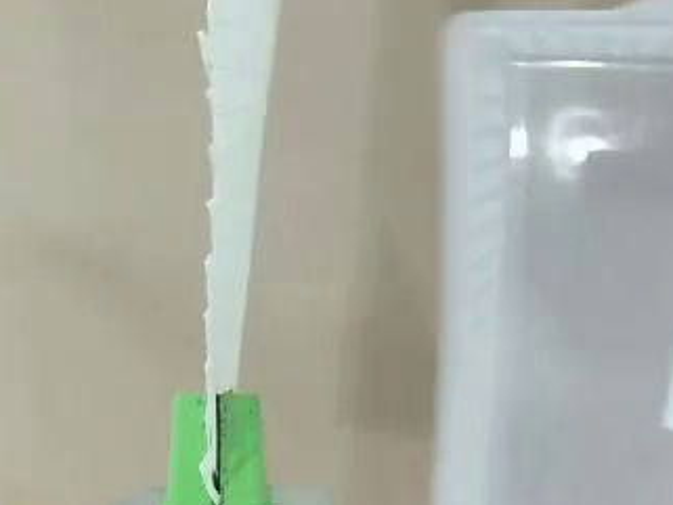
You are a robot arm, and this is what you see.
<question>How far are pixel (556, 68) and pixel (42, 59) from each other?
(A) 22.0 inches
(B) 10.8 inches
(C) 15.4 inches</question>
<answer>B</answer>
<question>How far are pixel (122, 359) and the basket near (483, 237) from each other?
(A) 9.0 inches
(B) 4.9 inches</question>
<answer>A</answer>
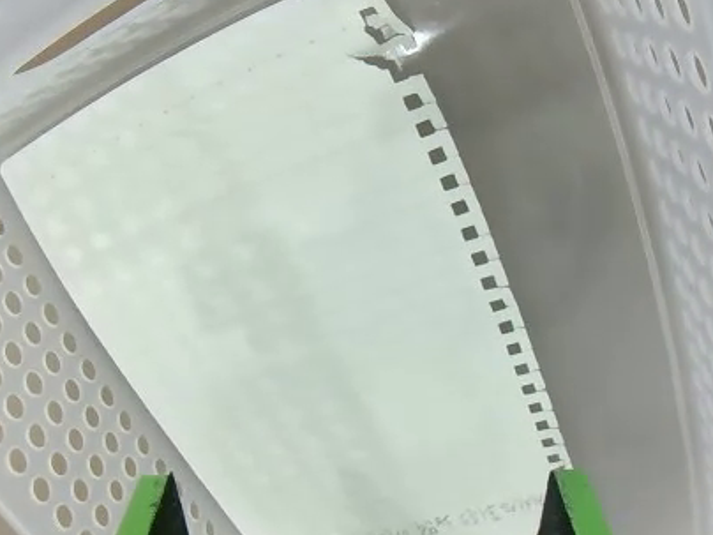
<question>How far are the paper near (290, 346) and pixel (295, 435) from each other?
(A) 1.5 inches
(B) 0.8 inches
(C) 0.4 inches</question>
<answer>A</answer>
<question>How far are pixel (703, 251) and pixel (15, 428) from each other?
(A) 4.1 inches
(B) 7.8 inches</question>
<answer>B</answer>
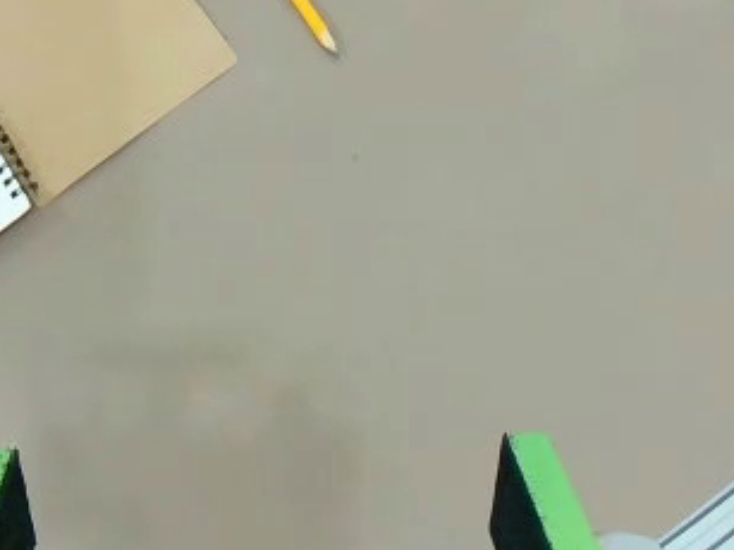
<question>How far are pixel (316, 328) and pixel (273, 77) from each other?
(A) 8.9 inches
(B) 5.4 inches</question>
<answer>B</answer>
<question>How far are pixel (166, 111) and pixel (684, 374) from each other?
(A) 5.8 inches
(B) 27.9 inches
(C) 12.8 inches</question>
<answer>C</answer>
